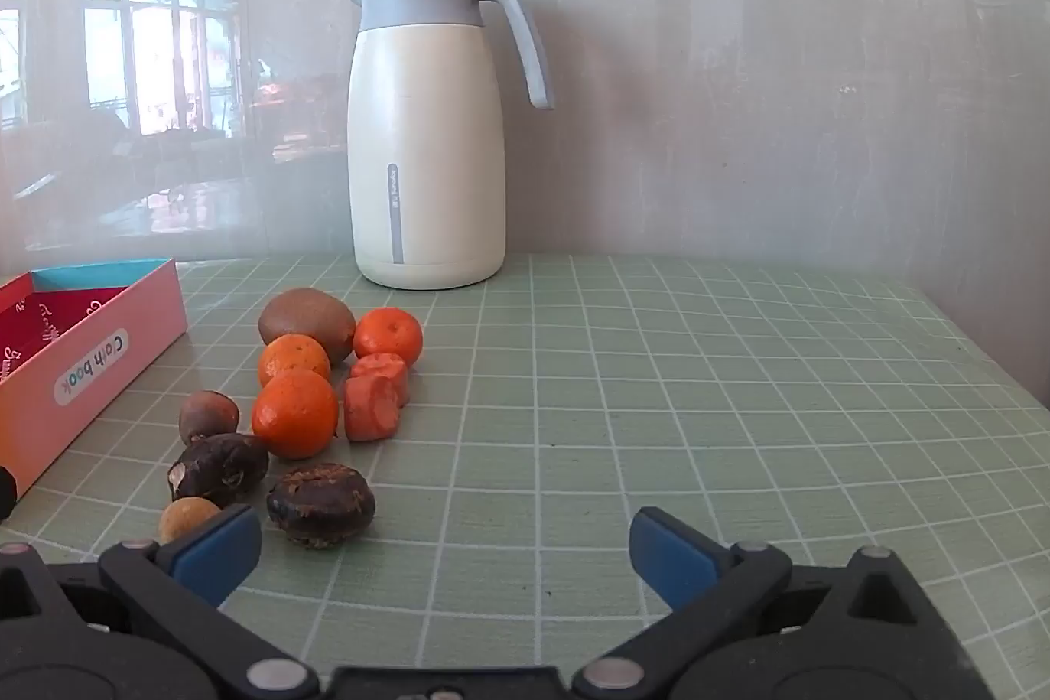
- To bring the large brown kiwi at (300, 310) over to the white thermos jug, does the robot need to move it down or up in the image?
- Up
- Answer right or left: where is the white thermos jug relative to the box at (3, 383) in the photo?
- Right
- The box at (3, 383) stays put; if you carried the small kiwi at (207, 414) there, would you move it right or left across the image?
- Left
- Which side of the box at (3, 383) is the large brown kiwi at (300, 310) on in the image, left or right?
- Right
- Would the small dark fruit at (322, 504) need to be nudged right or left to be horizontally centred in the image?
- Right
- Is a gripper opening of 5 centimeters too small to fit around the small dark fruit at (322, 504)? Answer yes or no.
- No
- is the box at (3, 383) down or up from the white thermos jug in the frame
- Down
